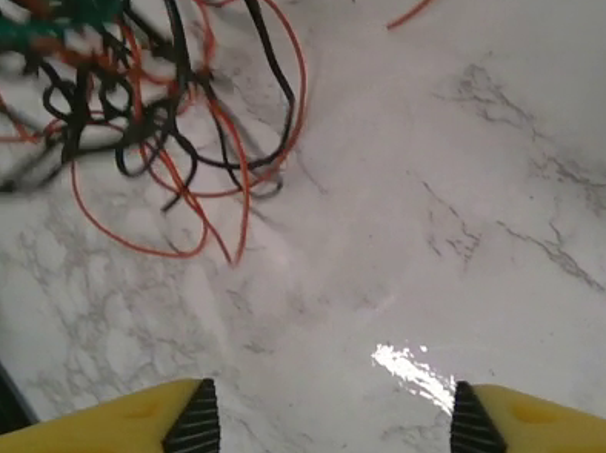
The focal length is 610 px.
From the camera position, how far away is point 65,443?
75 mm

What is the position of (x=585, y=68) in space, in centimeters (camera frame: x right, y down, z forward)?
(7.6, -4.2, 15.6)

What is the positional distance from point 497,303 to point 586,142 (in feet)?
0.17

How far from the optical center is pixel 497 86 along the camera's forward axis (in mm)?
173

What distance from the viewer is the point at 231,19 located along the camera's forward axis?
25.5 cm

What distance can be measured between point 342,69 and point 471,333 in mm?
101

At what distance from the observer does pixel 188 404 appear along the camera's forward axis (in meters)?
0.09

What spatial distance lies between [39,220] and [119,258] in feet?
0.32

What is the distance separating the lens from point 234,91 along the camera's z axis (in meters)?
0.26

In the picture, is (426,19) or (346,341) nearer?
(426,19)

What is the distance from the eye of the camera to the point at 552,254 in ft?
0.54

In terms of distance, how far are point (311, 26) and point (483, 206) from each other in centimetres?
9.8

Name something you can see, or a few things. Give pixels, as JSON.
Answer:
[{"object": "cables", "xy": [94, 51]}]

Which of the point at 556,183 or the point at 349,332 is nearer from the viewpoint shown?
the point at 556,183

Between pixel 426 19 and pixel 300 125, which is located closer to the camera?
pixel 426 19

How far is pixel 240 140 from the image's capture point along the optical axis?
0.825 feet

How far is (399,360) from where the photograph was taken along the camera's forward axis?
0.651ft

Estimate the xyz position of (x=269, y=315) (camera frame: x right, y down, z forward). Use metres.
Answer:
(-0.013, 0.034, 0.240)
